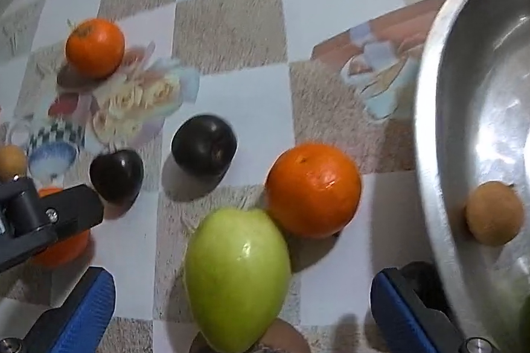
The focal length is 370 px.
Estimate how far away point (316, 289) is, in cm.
14.3
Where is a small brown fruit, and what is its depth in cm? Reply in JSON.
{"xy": [494, 209], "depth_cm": 11.0}
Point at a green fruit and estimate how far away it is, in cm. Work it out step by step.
Position in the image: (236, 260)
Edge pixels: (185, 281), (288, 281)
Span in pixels = 288 − 185 = 103 px
True span ≈ 3.7 cm
Depth = focal length × true span / span in pixels = 370 × 3.7 / 103 = 13.3 cm
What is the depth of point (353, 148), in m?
0.157
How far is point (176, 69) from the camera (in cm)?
19.9
